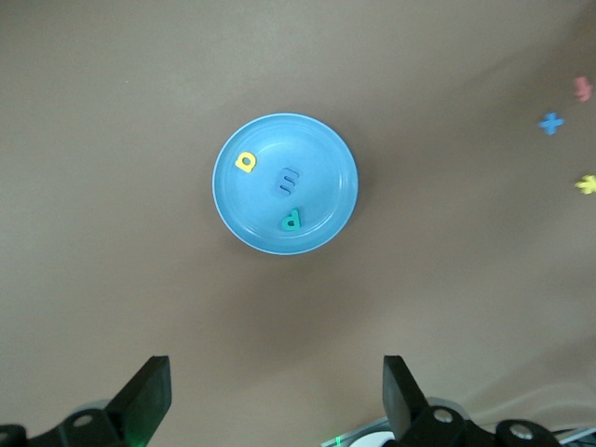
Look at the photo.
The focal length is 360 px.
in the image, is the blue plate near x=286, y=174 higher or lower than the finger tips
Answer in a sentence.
The blue plate near x=286, y=174 is higher in the image.
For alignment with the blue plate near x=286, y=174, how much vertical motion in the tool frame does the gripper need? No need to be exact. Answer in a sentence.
I'd say 4 inches up.
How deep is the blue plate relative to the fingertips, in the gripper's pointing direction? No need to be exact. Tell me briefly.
Looks like 14 inches.
